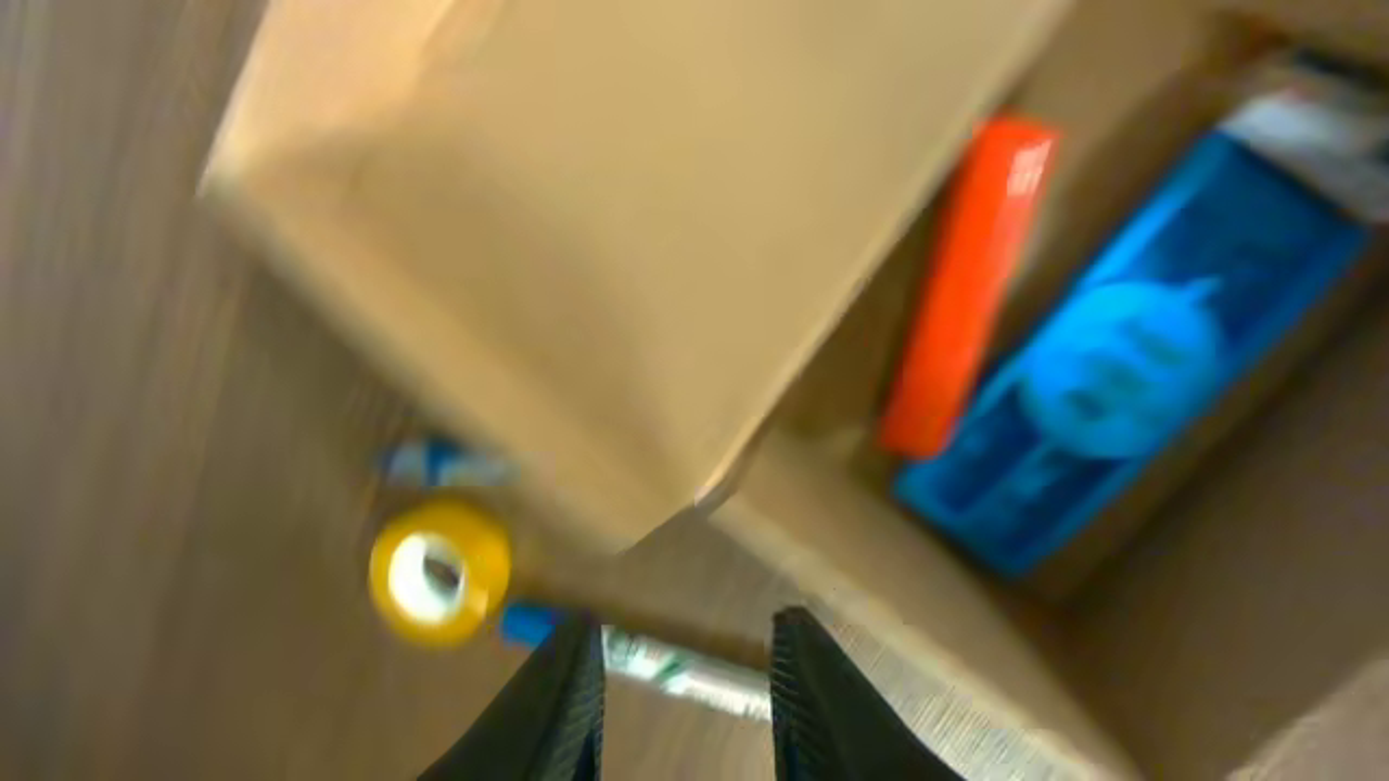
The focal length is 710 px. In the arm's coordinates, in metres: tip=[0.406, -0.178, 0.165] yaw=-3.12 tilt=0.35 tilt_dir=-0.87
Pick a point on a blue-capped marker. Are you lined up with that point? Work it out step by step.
Blue-capped marker: at (691, 673)
Where the gripper would land: (799, 402)
Error right in the image ≈ -0.037 m
Error up in the image ≈ -0.109 m
Image right, in the arm's axes = (cos(yaw), sin(yaw)) = (cos(-3.12), sin(-3.12)) = (-1.000, -0.022)
Image up, in the arm's axes = (-sin(yaw), cos(yaw)) = (0.022, -1.000)
Move = error right · image right + error up · image up = -0.037 · (-1.000, -0.022) + (-0.109) · (0.022, -1.000) = (0.035, 0.110) m
Target = tip + move = (0.406, -0.178) + (0.035, 0.110) = (0.441, -0.068) m
Length of the move = √(0.035² + 0.110²) = 0.115 m
Lined up (within 0.02 m)? 0.115 ≥ 0.02, so no
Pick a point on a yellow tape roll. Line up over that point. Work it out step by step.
Yellow tape roll: at (439, 569)
Where the gripper would land: (799, 402)
Error right in the image ≈ -0.144 m
Error up in the image ≈ -0.076 m
Image right, in the arm's axes = (cos(yaw), sin(yaw)) = (cos(-3.12), sin(-3.12)) = (-1.000, -0.022)
Image up, in the arm's axes = (-sin(yaw), cos(yaw)) = (0.022, -1.000)
Move = error right · image right + error up · image up = -0.144 · (-1.000, -0.022) + (-0.076) · (0.022, -1.000) = (0.142, 0.079) m
Target = tip + move = (0.406, -0.178) + (0.142, 0.079) = (0.548, -0.099) m
Length of the move = √(0.142² + 0.079²) = 0.162 m
Lined up already (within 0.02 m)? 0.162 ≥ 0.02, so no
